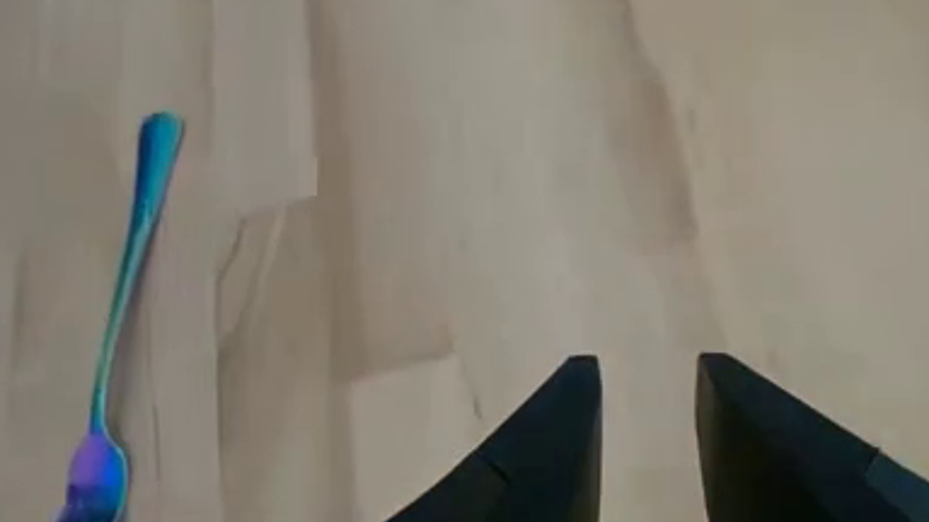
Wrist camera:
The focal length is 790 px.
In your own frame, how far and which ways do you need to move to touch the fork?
I'd say 185 mm left, 119 mm down and 140 mm forward.
